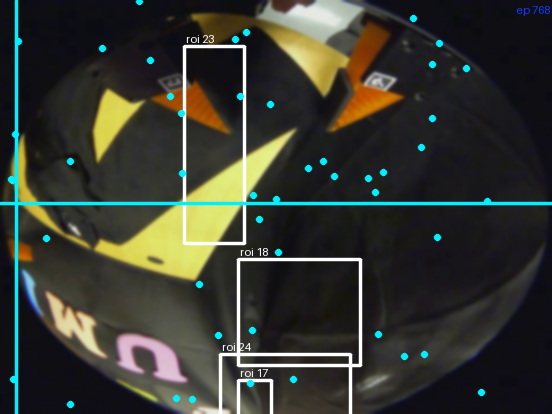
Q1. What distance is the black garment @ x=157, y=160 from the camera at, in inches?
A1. 7.0 inches

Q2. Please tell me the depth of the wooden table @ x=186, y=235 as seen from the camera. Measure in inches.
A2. 12.2 inches

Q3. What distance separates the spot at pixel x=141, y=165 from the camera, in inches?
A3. 7.0 inches

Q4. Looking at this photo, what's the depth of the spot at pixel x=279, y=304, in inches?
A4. 20.1 inches

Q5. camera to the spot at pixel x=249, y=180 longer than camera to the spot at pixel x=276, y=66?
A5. yes

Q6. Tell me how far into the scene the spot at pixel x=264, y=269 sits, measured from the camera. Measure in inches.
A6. 28.7 inches

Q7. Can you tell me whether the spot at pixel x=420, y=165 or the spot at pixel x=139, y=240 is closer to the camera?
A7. the spot at pixel x=420, y=165

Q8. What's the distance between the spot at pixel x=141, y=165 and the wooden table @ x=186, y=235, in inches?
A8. 7.0 inches

